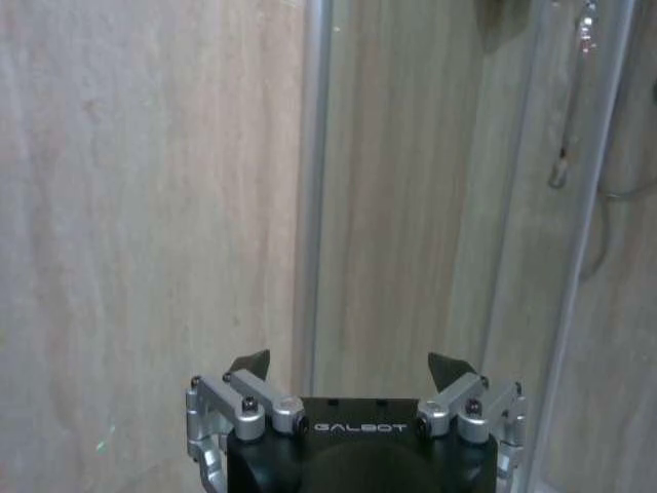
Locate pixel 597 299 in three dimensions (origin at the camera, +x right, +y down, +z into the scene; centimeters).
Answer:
(76.7, 10.1, 95.6)

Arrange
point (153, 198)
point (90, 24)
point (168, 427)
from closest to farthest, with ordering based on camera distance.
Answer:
point (90, 24) < point (153, 198) < point (168, 427)

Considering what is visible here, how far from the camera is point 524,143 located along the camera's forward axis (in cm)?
40.8

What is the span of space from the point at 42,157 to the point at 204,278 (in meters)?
0.236

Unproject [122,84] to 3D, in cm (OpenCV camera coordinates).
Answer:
(-26.8, -16.0, 41.6)

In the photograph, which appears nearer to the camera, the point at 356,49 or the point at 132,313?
the point at 132,313

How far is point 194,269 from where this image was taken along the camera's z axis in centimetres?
52.8

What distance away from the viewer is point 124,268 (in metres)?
0.457

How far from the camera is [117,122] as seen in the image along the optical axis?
420mm

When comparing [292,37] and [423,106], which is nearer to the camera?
[423,106]

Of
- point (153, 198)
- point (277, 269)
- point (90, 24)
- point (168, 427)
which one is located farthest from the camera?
point (277, 269)

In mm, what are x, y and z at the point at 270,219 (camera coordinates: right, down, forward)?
(-117, -46, 613)

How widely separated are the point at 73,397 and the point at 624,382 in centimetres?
127.3

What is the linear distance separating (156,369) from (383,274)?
379 mm

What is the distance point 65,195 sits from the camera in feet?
1.301

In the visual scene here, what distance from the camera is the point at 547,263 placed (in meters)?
0.419

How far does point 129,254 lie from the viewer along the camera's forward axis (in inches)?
18.02

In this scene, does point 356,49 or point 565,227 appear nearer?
point 565,227

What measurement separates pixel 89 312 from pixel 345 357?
0.411m

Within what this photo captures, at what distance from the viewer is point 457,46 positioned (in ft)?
1.477

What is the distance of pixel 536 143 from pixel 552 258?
0.363ft

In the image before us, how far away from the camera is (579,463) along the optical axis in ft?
3.337

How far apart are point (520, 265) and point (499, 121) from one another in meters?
0.142
